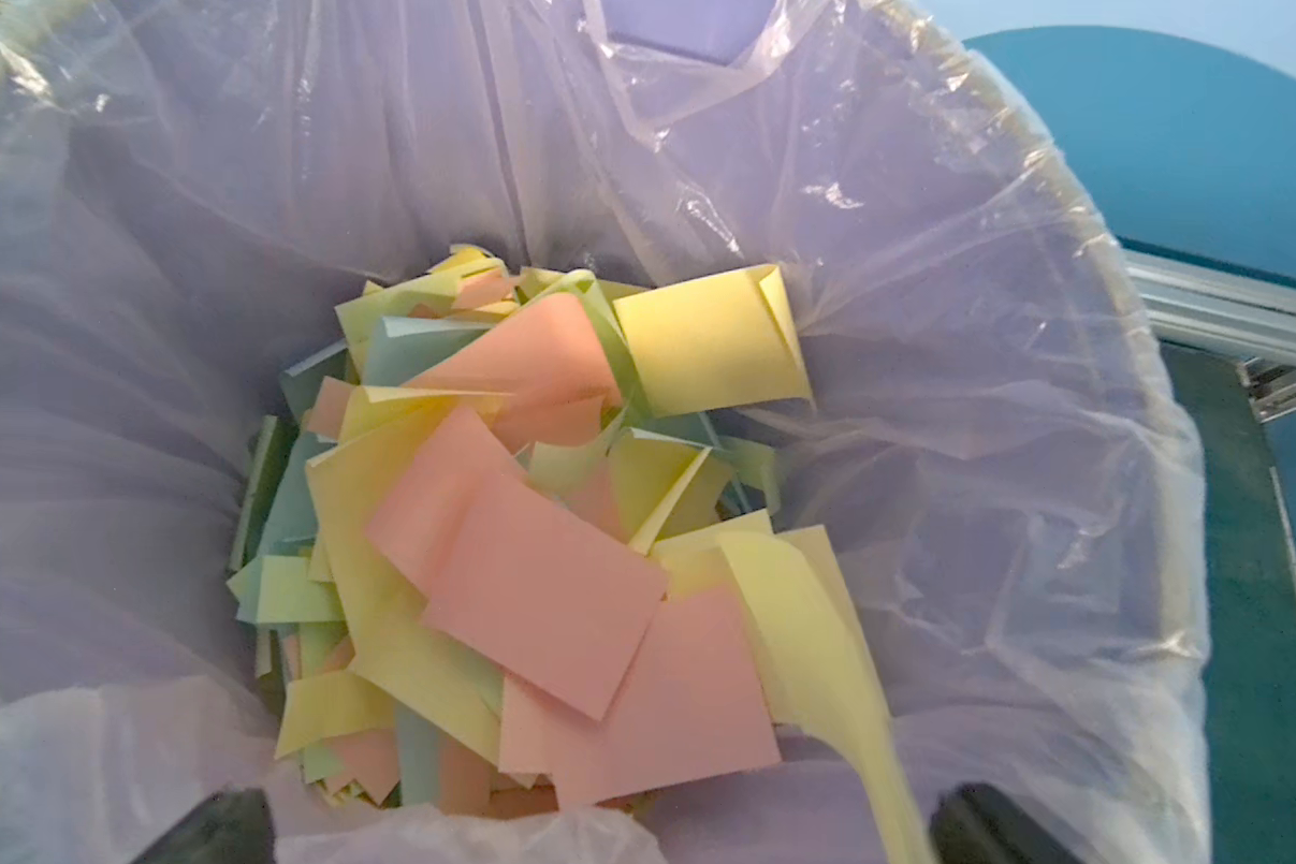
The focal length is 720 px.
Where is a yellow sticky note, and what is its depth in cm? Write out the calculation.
Pixel: (711, 328)
Endpoints: (636, 366), (794, 328)
Span in the image = sqrt((794 - 636)**2 + (366 - 328)**2) = 163 px
Actual span ~ 5.9 cm
Distance = focal length * actual span / span in the image = 720 * 5.9 / 163 = 26.1 cm
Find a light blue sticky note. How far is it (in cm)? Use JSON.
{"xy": [410, 342], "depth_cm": 24.5}
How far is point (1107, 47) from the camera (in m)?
0.346
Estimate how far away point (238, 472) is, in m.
0.242
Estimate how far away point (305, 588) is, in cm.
22.9
